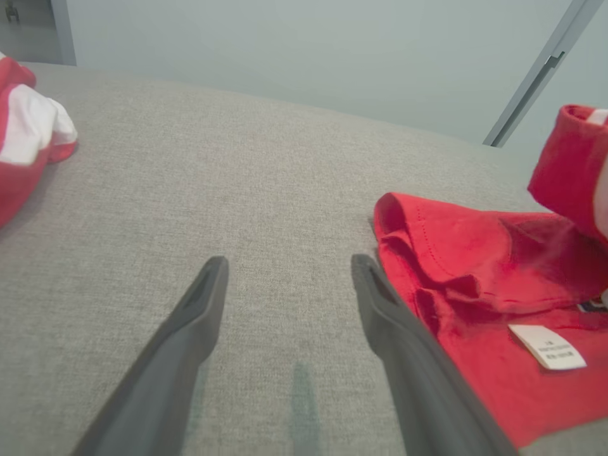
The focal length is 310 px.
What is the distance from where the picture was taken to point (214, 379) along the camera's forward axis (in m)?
0.13

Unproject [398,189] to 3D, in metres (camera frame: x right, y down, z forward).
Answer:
(0.080, -0.032, 0.270)

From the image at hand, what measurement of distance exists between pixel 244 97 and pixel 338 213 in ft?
0.71

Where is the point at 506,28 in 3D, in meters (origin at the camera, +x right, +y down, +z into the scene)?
(0.418, -0.413, 0.650)

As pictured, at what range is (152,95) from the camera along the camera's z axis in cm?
30.9

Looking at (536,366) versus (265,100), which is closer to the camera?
(536,366)

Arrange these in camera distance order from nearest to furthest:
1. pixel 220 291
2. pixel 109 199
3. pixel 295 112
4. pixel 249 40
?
pixel 220 291, pixel 109 199, pixel 295 112, pixel 249 40

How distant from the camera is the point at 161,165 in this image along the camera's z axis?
21.9 cm

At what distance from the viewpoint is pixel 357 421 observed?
0.439ft

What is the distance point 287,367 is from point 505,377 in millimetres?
112

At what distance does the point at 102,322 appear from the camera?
0.13 m

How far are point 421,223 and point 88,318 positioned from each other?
18.8 centimetres

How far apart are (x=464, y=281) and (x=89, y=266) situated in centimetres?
19.8

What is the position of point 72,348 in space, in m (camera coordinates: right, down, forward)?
(-0.096, 0.050, 0.122)

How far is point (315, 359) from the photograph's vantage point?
147mm

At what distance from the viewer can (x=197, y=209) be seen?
0.638 ft

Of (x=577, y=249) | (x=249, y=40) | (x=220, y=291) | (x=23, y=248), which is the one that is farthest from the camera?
(x=249, y=40)

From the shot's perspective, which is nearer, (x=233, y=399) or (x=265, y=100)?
(x=233, y=399)

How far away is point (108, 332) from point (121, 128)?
17.8 cm

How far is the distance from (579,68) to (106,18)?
1019 mm

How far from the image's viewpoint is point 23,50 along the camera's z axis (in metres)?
1.37

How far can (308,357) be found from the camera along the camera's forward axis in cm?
14.6
